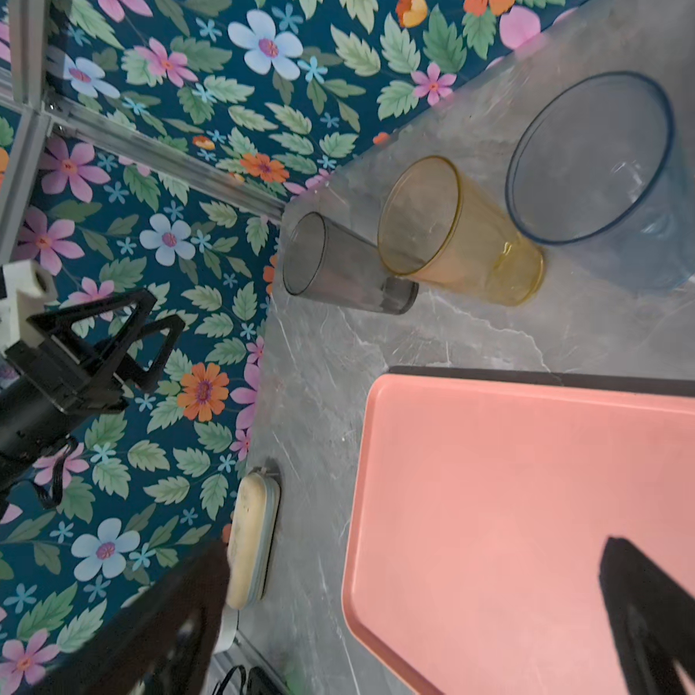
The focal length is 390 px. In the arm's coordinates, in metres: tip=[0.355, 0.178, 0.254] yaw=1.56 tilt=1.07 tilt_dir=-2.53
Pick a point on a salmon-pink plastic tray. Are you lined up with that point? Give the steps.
Salmon-pink plastic tray: pixel (503, 474)
Spot straight below the gripper: (676, 515)
Offset right in the picture ≈ -0.125 m
Offset up in the picture ≈ 0.025 m
Picture right, in the arm's axes = (cos(yaw), sin(yaw)) = (cos(1.56), sin(1.56)) = (0.011, 1.000)
Picture up, in the arm's axes = (-sin(yaw), cos(yaw)) = (-1.000, 0.011)
Move = offset right × picture right + offset up × picture up = -0.125 × (0.011, 1.000) + 0.025 × (-1.000, 0.011) = (-0.026, -0.125) m
Goal = tip + move = (0.355, 0.178) + (-0.026, -0.125) = (0.329, 0.053) m
Length of the move = √((-0.026)² + (-0.125)²) = 0.128 m
Lined up (within 0.02 m)? 0.128 ≥ 0.02, so no
